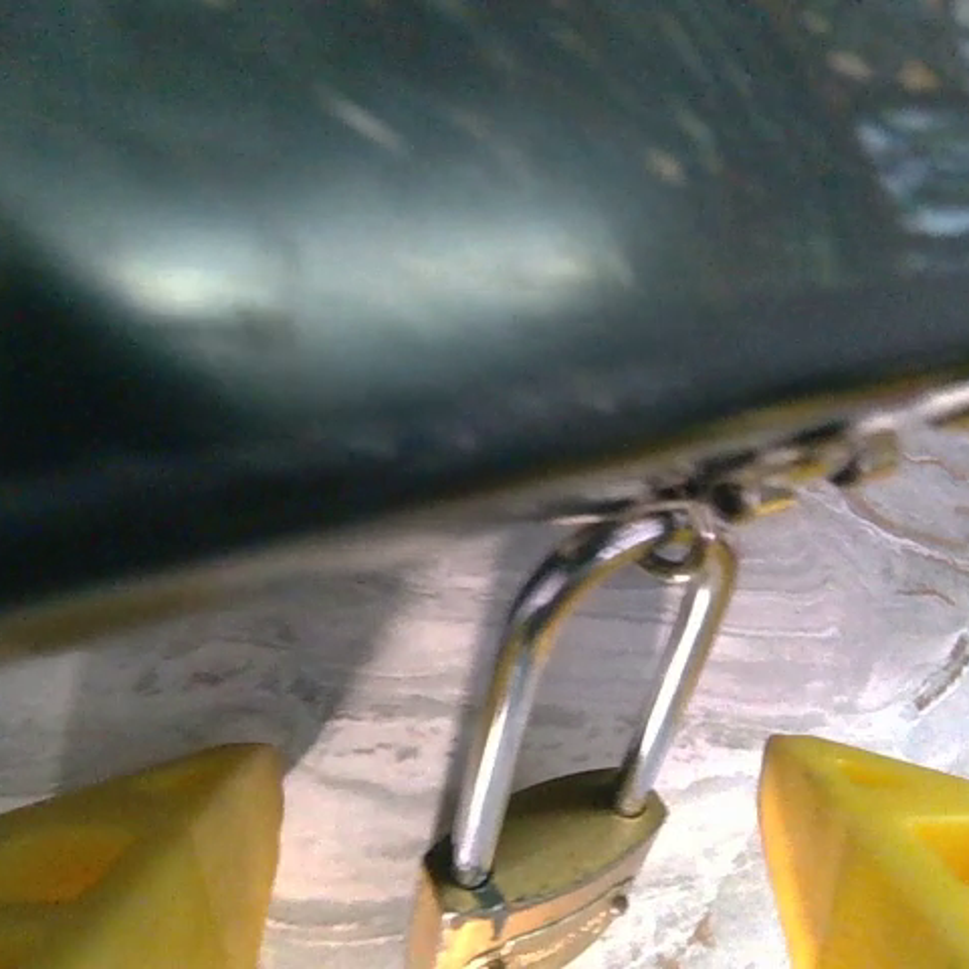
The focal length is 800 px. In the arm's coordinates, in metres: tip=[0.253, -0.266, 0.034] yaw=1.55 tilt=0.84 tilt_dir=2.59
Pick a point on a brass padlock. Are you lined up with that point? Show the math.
Brass padlock: at (546, 873)
Going straight down, the gripper lands at: (515, 783)
Offset right in the image: about 0.000 m
Offset up in the image: about -0.008 m
Image right, in the arm's axes = (cos(yaw), sin(yaw)) = (cos(1.55), sin(1.55)) = (0.021, 1.000)
Image up, in the arm's axes = (-sin(yaw), cos(yaw)) = (-1.000, 0.021)
Move = offset right * image right + offset up * image up = 0.000 * (0.021, 1.000) + (-0.008) * (-1.000, 0.021) = (0.008, 0.000) m
Target = tip + move = (0.253, -0.266) + (0.008, 0.000) = (0.261, -0.266) m
Length of the move = sqrt(0.008^2 + 0.000^2) = 0.008 m
Lined up (within 0.02 m)? 0.008 < 0.02, so yes
